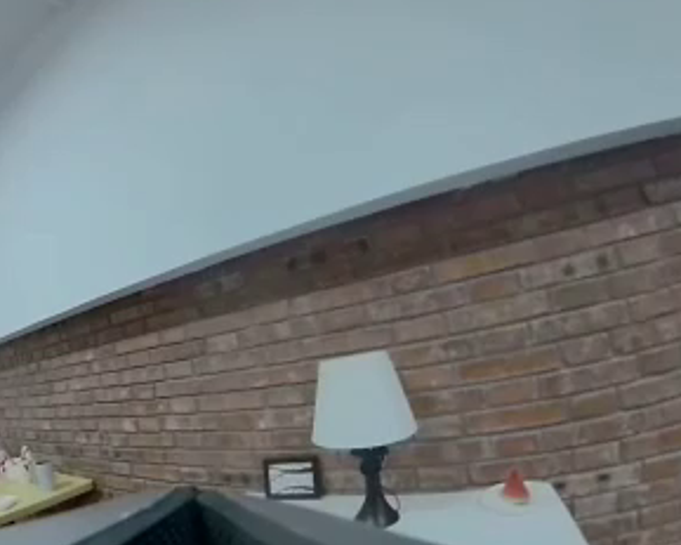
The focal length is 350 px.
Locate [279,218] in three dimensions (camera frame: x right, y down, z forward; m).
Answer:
(-0.139, -0.129, 0.839)

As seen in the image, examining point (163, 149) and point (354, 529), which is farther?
point (163, 149)

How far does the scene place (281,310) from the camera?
95.2 centimetres

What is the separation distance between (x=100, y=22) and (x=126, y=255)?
1.13 metres

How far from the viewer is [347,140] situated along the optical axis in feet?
2.71

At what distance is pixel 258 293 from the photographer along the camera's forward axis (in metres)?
0.97

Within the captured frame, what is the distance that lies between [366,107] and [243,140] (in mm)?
315

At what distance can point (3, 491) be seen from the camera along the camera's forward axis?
75.7cm

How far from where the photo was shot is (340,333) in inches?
35.64

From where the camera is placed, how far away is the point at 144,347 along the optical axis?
104.3 centimetres

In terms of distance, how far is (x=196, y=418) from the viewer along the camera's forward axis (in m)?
0.95

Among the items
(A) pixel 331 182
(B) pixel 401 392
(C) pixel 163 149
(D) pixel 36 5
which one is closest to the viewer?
(B) pixel 401 392

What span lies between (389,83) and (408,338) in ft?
1.92

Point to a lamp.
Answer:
(361, 406)

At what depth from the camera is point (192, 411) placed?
0.96 m

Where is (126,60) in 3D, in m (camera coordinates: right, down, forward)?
(-0.719, -0.817, 1.069)

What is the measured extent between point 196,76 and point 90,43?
2.419 ft
